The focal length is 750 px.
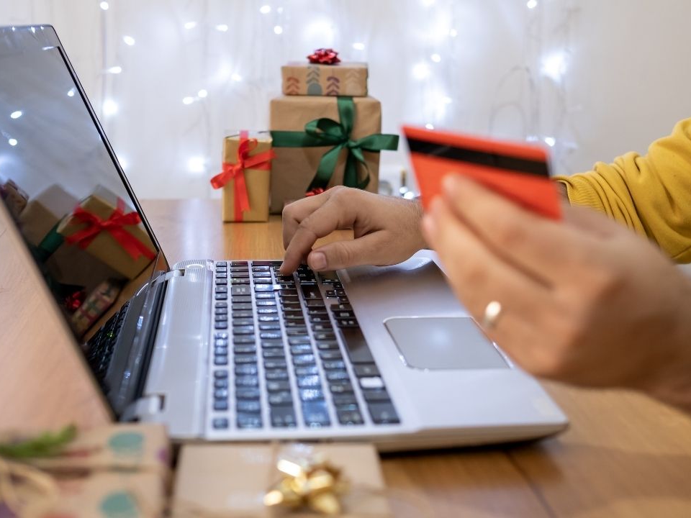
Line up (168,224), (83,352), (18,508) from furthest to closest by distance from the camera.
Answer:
(168,224), (83,352), (18,508)

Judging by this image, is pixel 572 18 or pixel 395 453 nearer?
pixel 395 453

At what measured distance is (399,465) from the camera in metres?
0.51

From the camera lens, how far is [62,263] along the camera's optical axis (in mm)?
605

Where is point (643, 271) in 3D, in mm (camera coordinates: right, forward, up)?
(161, 405, -7)

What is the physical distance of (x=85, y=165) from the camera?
30.5 inches

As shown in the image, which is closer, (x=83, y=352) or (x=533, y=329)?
(x=533, y=329)

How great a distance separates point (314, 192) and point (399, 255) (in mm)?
359

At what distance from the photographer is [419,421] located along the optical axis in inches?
20.1

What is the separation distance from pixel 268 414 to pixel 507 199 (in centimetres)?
22

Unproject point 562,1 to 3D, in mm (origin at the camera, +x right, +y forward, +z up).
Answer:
(562, 1945, 668)

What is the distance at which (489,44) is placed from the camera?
1.97m

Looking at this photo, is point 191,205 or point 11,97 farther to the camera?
point 191,205

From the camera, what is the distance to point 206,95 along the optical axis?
1.90 metres

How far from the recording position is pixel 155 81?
6.13ft

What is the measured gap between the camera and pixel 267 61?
1884 mm

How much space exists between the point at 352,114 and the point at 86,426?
82 cm

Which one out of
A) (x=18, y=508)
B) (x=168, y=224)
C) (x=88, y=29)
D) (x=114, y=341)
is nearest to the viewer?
(x=18, y=508)

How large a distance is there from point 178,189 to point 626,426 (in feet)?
5.18

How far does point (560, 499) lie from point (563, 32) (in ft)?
5.64

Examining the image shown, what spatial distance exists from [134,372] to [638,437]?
386mm

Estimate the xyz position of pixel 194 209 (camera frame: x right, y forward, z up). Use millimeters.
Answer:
(-258, 1288, 84)

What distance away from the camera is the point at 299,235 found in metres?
0.87
